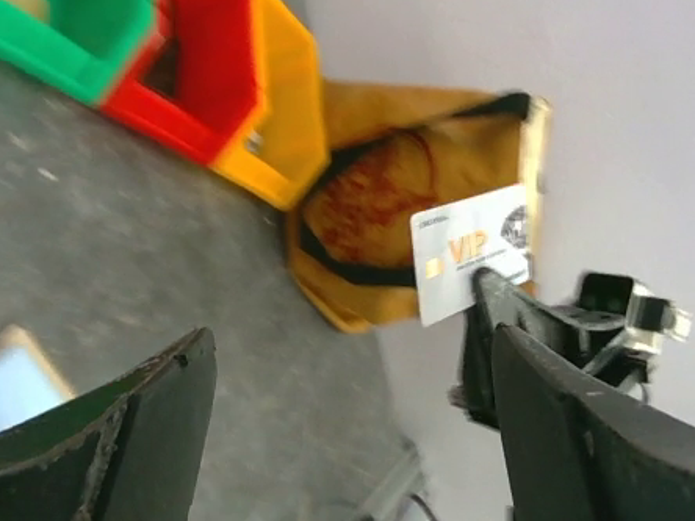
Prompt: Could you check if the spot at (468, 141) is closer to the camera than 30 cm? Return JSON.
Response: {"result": false}

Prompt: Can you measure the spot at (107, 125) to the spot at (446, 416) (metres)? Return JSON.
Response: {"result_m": 0.616}

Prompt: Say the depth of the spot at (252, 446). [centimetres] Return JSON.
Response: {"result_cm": 52.5}

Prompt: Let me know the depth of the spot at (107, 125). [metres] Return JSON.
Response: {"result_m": 0.446}

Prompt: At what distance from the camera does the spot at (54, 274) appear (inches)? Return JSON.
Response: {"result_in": 14.9}

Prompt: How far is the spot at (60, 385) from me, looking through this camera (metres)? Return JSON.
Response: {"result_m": 0.363}

